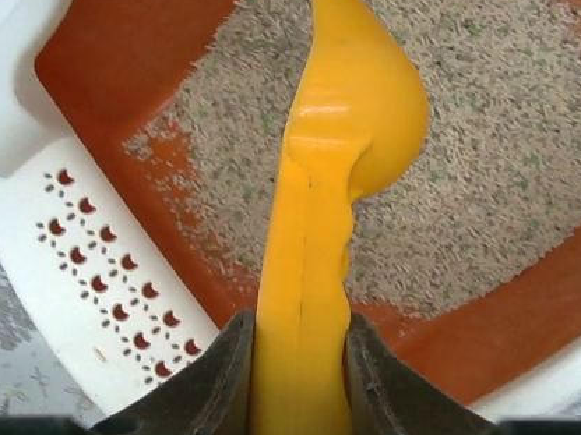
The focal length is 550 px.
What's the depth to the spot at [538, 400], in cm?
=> 16.9
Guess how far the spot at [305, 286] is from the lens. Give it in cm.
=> 13.4
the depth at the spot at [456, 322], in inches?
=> 12.4
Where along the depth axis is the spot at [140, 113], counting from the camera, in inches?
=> 13.8
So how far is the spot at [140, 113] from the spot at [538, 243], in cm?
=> 25.4
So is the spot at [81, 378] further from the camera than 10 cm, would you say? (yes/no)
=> Yes
